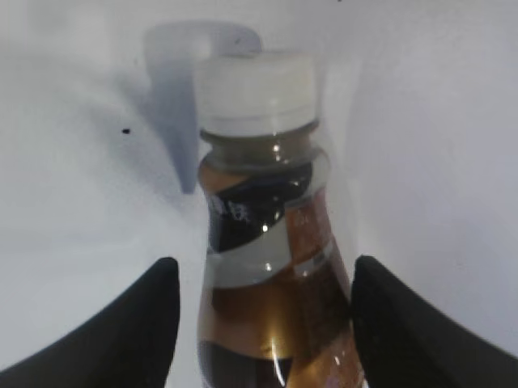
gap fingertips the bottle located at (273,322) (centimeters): 2
